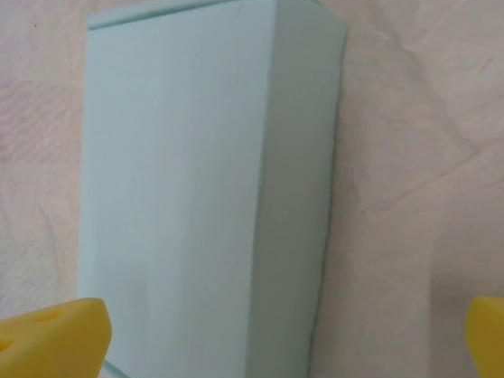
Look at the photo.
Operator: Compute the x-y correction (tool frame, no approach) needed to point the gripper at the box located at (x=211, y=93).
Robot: Left by 0.023 m, up by 0.049 m.
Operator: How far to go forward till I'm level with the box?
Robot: 0.043 m.
